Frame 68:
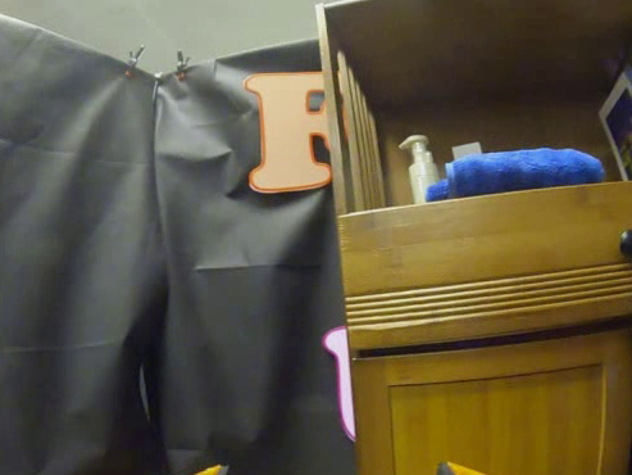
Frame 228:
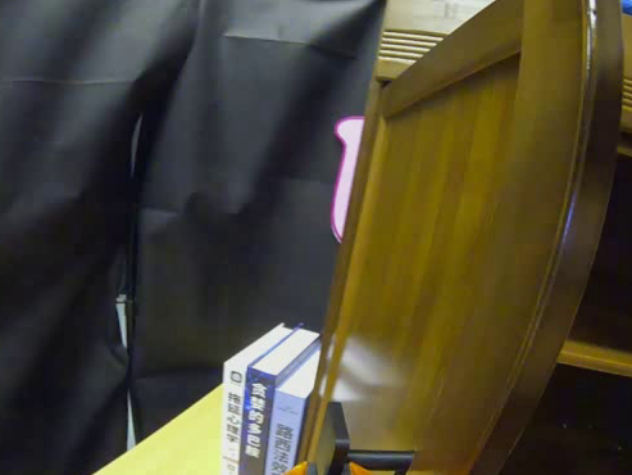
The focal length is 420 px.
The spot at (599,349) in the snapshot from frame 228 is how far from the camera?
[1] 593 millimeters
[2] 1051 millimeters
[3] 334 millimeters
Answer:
[3]
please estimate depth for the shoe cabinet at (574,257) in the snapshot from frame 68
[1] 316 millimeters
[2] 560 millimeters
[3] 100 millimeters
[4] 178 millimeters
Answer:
[1]
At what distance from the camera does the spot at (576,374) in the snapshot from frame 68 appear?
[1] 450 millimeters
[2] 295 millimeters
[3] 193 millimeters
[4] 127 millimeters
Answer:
[2]
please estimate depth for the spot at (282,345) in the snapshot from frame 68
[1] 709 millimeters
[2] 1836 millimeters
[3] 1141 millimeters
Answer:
[1]
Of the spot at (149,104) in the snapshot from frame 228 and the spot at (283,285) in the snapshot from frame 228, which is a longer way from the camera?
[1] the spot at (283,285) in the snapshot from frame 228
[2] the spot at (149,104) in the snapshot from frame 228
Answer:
[1]
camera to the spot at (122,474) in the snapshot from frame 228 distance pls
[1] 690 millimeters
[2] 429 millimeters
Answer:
[2]
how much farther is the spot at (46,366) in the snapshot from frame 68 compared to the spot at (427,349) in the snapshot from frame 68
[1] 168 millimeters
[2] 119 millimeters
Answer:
[2]
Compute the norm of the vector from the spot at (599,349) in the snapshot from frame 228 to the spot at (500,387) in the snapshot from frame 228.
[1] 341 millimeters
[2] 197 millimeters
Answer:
[1]
